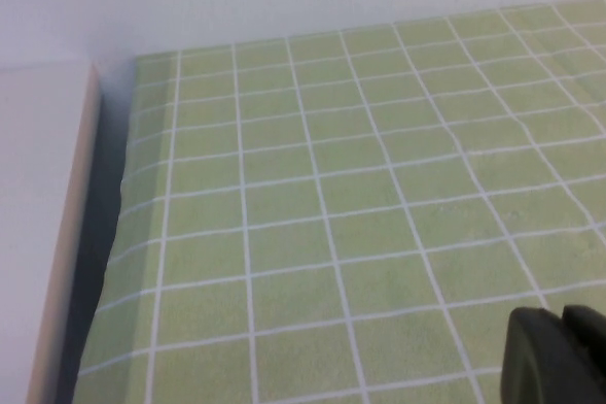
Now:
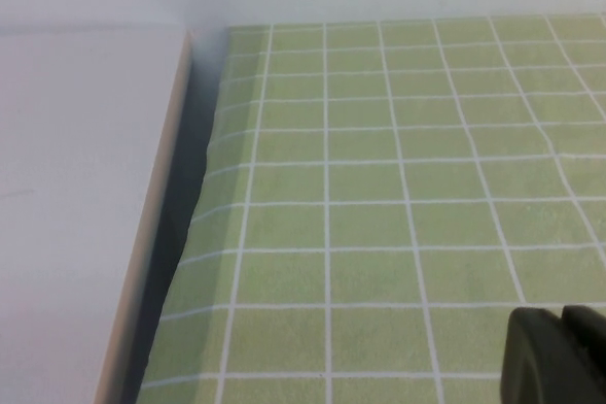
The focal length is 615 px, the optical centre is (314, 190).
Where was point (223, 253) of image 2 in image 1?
[141, 293]
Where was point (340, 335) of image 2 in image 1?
[265, 363]
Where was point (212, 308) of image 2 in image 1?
[132, 354]
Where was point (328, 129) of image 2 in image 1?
[243, 151]
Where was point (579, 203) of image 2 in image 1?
[489, 198]
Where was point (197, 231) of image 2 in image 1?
[112, 274]
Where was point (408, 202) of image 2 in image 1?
[326, 217]
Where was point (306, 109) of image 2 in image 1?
[219, 134]
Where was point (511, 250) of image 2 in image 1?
[428, 253]
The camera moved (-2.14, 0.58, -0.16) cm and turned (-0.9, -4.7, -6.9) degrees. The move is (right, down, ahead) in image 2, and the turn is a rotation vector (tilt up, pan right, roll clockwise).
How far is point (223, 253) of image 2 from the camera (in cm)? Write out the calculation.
Match in image 1: (141, 293)
Lens distortion: small
Corrected for the turn = (141, 293) rotated by (0.9, 4.7, 6.9) degrees = (184, 263)
Disparity in x = 184 - 223 = -39 px
Pixels from centre = 184 - 314 = -130 px
Depth = (focal length * move right - pixels from centre * move ahead) / disparity = (615 * (-2.14) - (-130) * (-0.16)) / (-39) = (-1316.1 - 20.8) / (-39) = -1336.9 / (-39) = 34.3 cm
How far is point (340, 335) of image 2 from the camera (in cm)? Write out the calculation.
Match in image 1: (265, 363)
Lens distortion: small
Corrected for the turn = (265, 363) rotated by (0.9, 4.7, 6.9) degrees = (296, 348)
Disparity in x = 296 - 340 = -44 px
Pixels from centre = 296 - 314 = -18 px
Depth = (focal length * move right - pixels from centre * move ahead) / disparity = (615 * (-2.14) - (-18) * (-0.16)) / (-44) = (-1316.1 - 2.88) / (-44) = -1318.98 / (-44) = 30.0 cm
